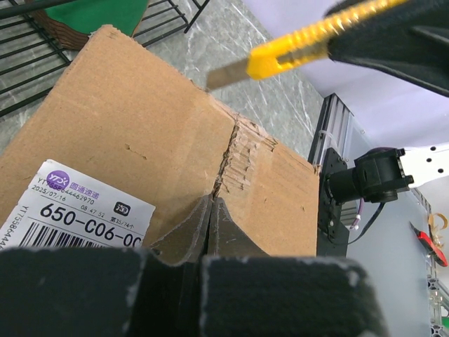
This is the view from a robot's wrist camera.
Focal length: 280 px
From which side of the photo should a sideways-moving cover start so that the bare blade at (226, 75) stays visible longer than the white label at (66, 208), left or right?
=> left
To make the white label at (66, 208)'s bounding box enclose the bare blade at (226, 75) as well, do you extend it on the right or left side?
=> right
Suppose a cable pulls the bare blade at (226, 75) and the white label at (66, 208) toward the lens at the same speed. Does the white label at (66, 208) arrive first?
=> yes
